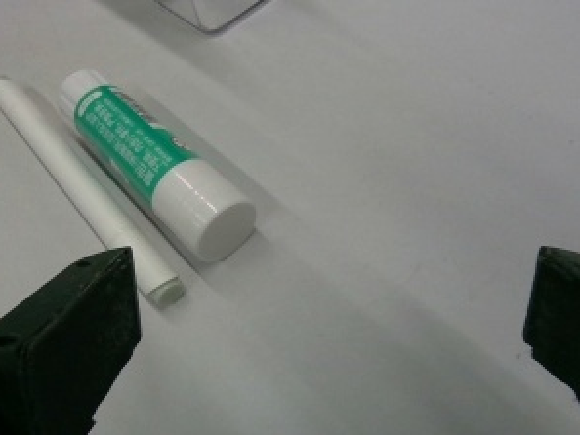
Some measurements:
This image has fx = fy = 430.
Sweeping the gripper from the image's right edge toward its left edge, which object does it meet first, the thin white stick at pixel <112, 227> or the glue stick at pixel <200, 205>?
The glue stick.
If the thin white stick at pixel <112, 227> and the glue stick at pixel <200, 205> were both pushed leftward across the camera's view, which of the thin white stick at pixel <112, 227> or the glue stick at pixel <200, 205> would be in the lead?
The thin white stick.
